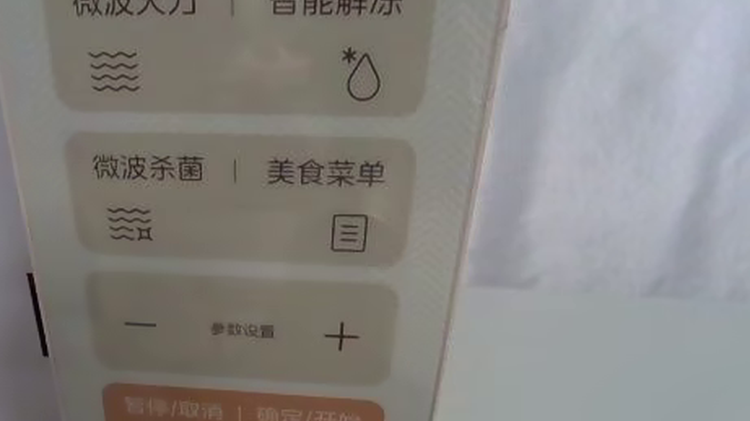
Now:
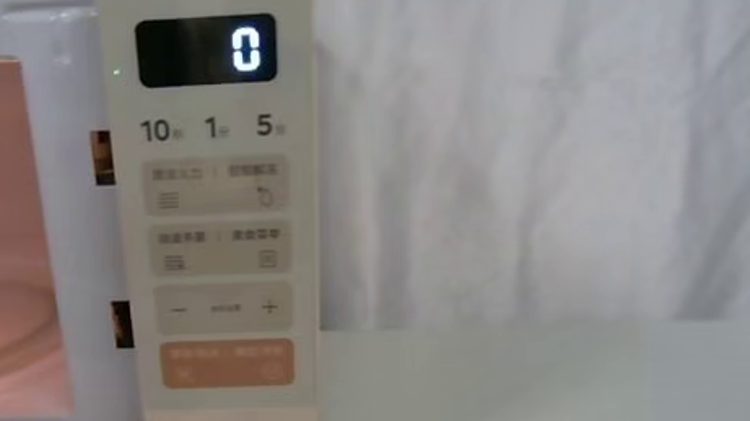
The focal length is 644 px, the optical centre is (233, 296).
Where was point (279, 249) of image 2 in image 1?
[377, 214]
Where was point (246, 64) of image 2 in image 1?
out of view
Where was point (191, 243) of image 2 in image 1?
[168, 181]
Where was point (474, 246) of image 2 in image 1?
[632, 176]
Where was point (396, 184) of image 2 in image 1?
[532, 77]
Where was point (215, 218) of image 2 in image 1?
[228, 125]
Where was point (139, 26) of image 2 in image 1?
out of view
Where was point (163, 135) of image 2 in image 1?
out of view
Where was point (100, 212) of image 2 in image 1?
out of view
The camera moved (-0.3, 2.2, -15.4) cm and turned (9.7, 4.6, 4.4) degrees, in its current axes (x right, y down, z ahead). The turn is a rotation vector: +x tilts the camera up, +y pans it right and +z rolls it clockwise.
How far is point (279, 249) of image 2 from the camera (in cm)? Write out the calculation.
Match in image 1: (377, 214)
Lens distortion: small
With the camera's turn undone = (377, 214) rotated by (-9.7, -4.6, -4.4) degrees = (320, 315)
Disparity in y = 315 - 249 = 66 px
Pixels from centre = 315 - 296 = 19 px
Depth = (focal length * move down - pixels from centre * move ahead) / disparity = (644 * 2.2 - 19 * (-15.4)) / 66 = (1416.8 - (-292.6)) / 66 = 1709.4 / 66 = 25.9 cm
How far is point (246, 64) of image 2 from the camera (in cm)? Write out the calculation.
Match in image 1: out of view, so can't triangulate
Depth by eye: about 24.0 cm
